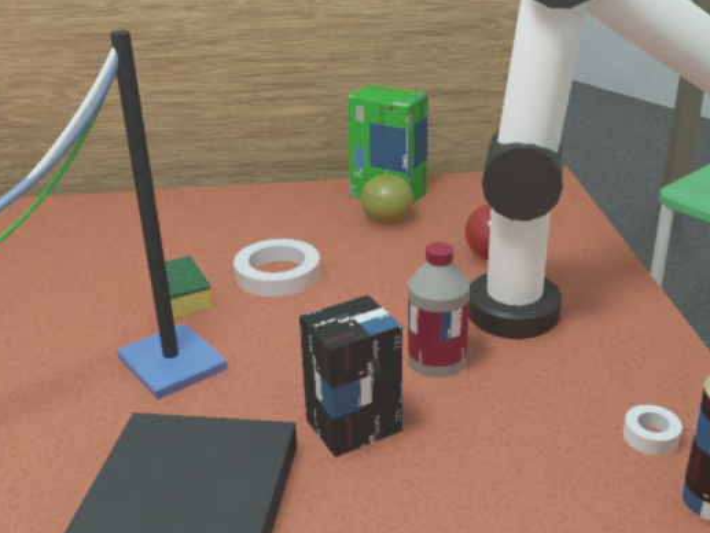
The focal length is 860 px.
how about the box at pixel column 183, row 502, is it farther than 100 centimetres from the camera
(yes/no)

no

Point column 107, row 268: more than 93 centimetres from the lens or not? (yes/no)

yes

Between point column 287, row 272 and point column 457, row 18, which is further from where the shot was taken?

point column 457, row 18

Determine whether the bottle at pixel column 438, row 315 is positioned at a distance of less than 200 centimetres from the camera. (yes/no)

yes

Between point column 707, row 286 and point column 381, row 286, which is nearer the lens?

point column 381, row 286

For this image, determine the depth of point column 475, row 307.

102.5 centimetres

